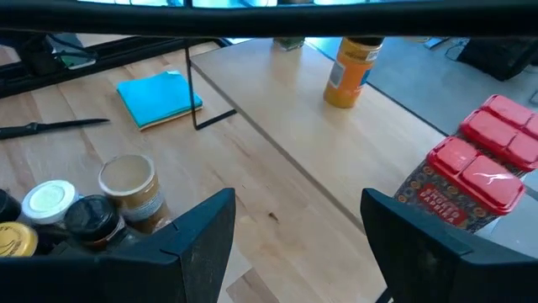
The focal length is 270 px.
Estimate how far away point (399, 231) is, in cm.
7.8
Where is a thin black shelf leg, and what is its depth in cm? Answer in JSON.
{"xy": [200, 125], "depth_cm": 51.6}
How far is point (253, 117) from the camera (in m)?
0.337
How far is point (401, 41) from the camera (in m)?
2.721
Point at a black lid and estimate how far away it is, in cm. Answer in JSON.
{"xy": [92, 215], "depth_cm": 27.3}
